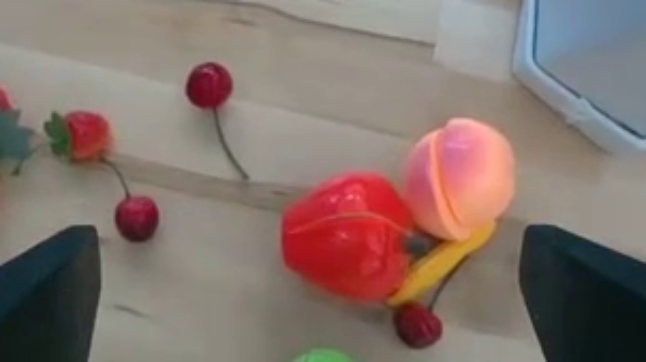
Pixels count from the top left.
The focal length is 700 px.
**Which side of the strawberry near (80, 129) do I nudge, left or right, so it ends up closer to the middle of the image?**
left

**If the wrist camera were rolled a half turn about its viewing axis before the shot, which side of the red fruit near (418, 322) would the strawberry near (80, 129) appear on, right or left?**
right

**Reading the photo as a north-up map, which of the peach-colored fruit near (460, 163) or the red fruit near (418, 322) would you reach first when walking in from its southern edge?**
the red fruit

